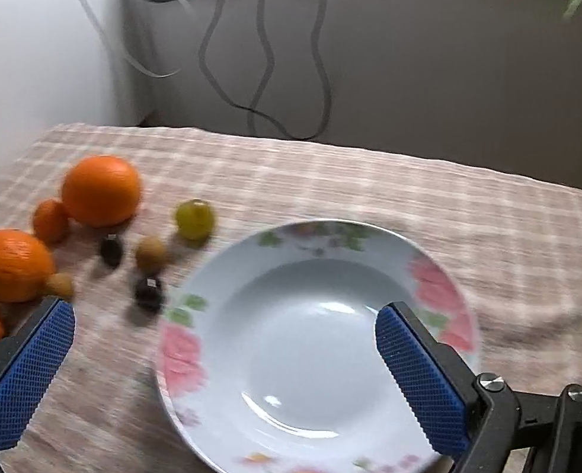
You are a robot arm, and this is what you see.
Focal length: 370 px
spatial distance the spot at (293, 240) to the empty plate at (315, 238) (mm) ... 15
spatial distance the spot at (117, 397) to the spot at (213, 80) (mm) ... 589
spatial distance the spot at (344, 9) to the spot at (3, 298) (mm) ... 583
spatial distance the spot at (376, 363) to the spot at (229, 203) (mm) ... 188
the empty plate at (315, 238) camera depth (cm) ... 25.0
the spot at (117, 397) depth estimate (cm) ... 19.2
